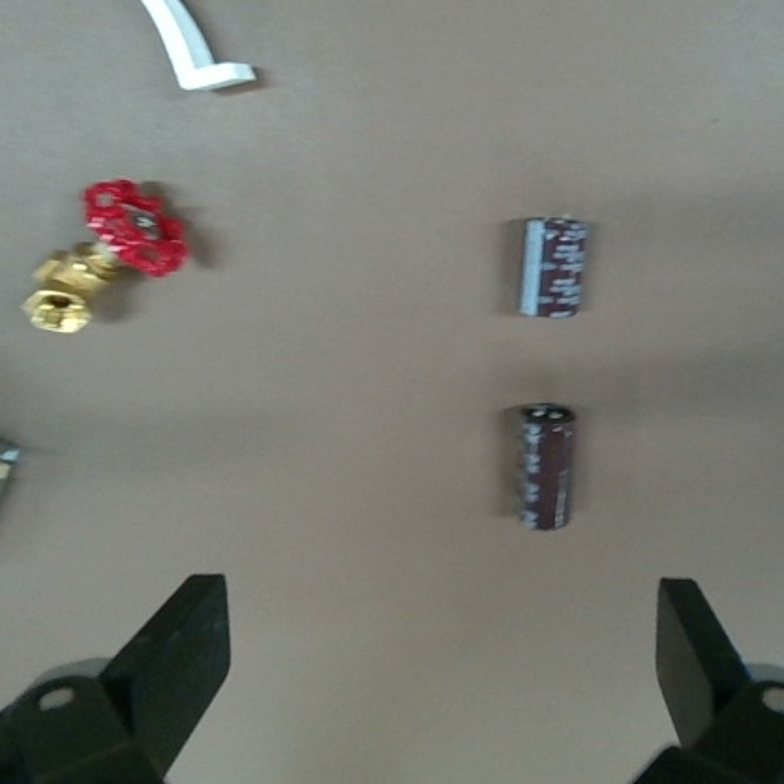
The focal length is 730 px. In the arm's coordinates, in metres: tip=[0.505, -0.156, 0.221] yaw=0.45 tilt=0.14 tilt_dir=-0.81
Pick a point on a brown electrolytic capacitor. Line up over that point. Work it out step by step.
Brown electrolytic capacitor: at (546, 426)
Spot straight below the gripper: (449, 364)
Offset right in the picture ~ 0.049 m
Offset up in the picture ~ -0.027 m
Picture right, in the arm's axes = (cos(yaw), sin(yaw)) = (cos(0.45), sin(0.45)) = (0.900, 0.435)
Picture up, in the arm's axes = (-sin(yaw), cos(yaw)) = (-0.435, 0.900)
Move = offset right * picture right + offset up * picture up = 0.049 * (0.900, 0.435) + (-0.027) * (-0.435, 0.900) = (0.056, -0.003) m
New position = tip + move = (0.505, -0.156) + (0.056, -0.003) = (0.561, -0.159) m
Distance to move = sqrt(0.056**2 + (-0.003)**2) = 0.056 m
Lined up already (within 0.02 m)? 0.056 >= 0.02, so no
